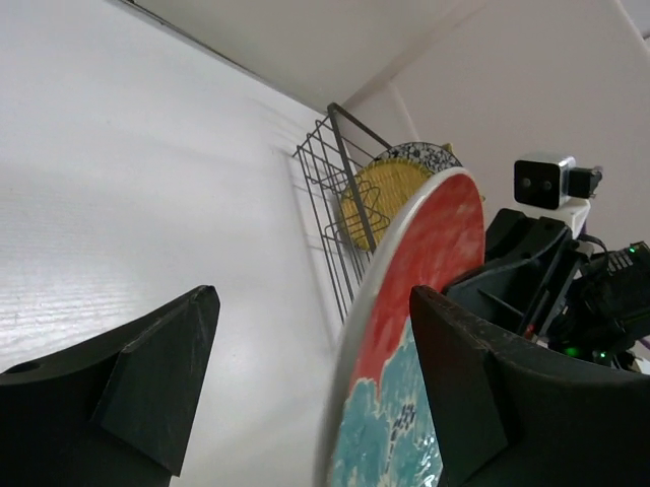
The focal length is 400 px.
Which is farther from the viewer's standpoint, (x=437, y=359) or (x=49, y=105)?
(x=49, y=105)

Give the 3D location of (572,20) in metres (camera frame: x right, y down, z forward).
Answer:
(0.437, -0.409, 0.702)

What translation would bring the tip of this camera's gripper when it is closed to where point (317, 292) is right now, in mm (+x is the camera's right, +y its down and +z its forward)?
(-9, 45, 415)

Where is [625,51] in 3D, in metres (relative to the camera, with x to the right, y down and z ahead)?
(0.498, -0.332, 0.659)

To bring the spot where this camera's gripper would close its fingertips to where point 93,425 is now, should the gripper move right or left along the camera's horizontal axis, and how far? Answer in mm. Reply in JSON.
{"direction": "left", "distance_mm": 37}

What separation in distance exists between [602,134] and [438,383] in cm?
75.6

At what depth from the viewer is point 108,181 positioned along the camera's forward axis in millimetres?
367

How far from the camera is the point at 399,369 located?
0.20 metres

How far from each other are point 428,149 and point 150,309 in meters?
0.53

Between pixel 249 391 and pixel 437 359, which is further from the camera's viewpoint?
pixel 249 391

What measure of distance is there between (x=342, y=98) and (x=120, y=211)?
70.2 cm

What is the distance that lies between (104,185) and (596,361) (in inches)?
18.58

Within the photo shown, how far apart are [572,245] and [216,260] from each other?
1.108 feet

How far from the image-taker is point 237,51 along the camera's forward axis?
69.4cm

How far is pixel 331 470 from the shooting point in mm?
126

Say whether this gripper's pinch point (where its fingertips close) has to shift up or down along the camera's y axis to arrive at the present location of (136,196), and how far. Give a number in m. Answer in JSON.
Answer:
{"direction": "up", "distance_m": 0.068}

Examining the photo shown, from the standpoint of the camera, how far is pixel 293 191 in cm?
62.6

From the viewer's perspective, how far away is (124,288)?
336mm

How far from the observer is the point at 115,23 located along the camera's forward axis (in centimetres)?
46.6

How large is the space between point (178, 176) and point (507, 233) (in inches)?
13.49

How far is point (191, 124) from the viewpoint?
0.50m

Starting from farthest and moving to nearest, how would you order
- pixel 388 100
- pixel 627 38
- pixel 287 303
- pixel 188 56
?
1. pixel 388 100
2. pixel 627 38
3. pixel 188 56
4. pixel 287 303

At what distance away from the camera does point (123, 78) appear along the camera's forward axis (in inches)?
17.25

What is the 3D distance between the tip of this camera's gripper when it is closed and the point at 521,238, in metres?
0.23

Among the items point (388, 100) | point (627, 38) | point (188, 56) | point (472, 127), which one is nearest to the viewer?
point (188, 56)

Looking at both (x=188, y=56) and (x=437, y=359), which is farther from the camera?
(x=188, y=56)

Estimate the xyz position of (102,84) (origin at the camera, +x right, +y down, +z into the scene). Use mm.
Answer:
(-235, -171, 409)
